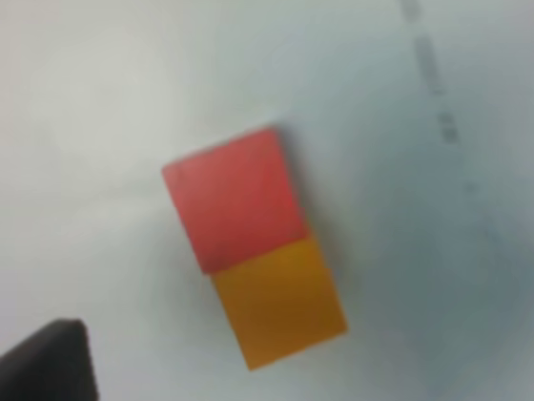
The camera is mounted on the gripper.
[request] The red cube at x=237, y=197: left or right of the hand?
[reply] left
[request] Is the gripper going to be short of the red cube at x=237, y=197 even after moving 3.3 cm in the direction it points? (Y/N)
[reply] Y
